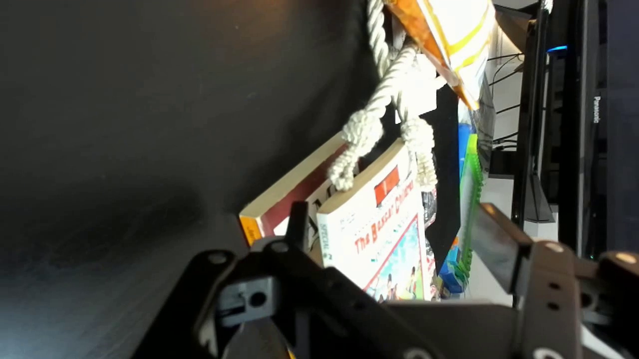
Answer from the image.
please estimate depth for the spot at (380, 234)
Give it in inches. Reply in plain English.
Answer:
Its depth is about 8.4 inches.
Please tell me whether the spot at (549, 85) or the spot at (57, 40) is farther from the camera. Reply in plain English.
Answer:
The spot at (549, 85) is further away.
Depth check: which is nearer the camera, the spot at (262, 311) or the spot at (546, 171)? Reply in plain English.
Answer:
Looks like the spot at (262, 311).
